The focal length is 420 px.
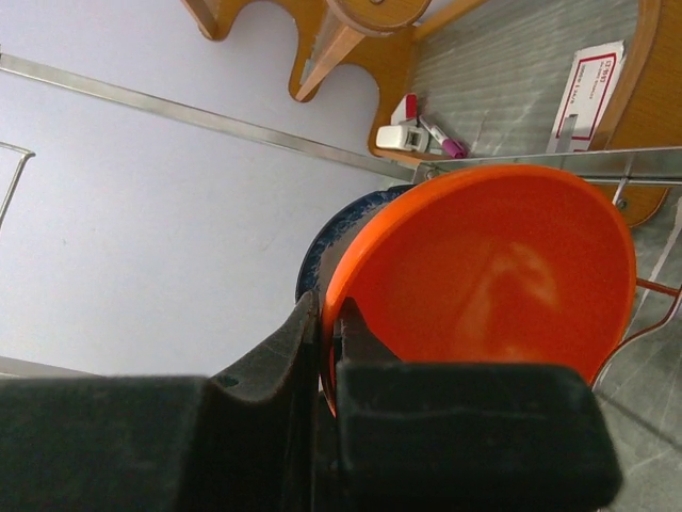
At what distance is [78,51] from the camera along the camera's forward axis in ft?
1.892

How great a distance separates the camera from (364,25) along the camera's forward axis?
15.0cm

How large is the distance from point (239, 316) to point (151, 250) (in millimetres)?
182

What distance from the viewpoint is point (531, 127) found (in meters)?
0.307

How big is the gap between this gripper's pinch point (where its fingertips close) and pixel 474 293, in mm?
53

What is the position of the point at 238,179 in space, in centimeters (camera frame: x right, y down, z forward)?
(-17.6, -11.6, 66.4)

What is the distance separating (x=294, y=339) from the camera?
0.323ft

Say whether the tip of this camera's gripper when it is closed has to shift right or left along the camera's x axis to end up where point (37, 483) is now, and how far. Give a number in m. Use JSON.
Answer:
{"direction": "left", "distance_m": 0.018}

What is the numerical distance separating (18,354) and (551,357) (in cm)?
84.0

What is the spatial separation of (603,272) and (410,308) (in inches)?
2.68

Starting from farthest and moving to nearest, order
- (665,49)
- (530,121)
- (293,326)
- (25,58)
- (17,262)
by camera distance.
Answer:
(17,262) > (25,58) > (530,121) > (665,49) > (293,326)

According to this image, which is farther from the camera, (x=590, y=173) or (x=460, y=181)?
(x=590, y=173)

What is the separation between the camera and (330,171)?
682 mm

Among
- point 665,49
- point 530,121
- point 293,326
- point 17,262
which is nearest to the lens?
point 293,326

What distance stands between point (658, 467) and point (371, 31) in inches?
8.06

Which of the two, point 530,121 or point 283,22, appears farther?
point 283,22

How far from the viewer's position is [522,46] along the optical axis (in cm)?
34.4

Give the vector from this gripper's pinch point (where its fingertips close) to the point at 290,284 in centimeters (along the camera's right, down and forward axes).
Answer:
(-9.9, 3.8, 58.4)

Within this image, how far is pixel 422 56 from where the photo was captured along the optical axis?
0.599 m

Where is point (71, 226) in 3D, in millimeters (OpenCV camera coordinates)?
(-433, -41, 647)

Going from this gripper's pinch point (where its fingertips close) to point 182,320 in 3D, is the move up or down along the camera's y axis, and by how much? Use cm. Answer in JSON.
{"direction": "down", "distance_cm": 10.0}

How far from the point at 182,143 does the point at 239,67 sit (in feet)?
0.464

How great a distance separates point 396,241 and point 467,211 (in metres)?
0.026

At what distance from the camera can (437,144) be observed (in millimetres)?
461

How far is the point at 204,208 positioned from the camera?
670 millimetres

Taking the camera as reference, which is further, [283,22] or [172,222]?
[172,222]

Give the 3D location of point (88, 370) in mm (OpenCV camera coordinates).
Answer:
(-455, 205, 725)
